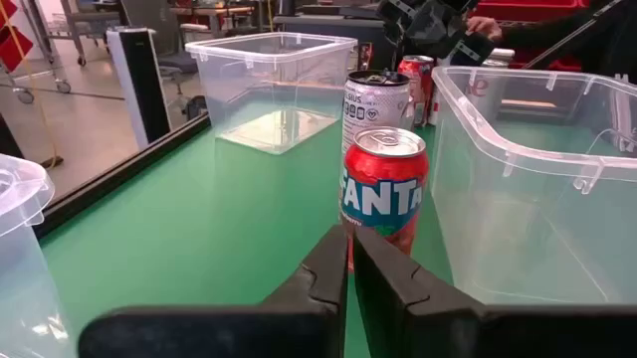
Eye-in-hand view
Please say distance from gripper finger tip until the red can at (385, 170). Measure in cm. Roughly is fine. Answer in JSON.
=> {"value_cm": 12}
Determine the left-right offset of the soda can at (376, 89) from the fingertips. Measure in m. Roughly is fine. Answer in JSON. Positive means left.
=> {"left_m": -0.03}
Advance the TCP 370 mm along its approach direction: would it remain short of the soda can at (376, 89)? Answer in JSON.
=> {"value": false}
